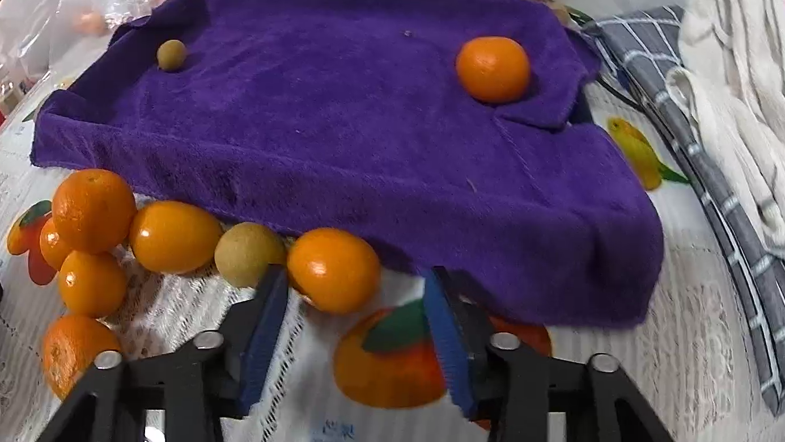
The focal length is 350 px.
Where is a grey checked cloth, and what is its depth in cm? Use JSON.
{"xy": [637, 45], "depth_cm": 18.6}
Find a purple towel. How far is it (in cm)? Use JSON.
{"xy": [316, 101], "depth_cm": 19.8}
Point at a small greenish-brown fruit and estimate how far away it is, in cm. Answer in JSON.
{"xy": [244, 253], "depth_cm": 12.0}
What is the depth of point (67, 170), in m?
0.185
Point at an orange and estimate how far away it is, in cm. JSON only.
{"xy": [335, 268], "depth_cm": 11.1}
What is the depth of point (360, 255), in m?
0.114
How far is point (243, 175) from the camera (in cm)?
13.2
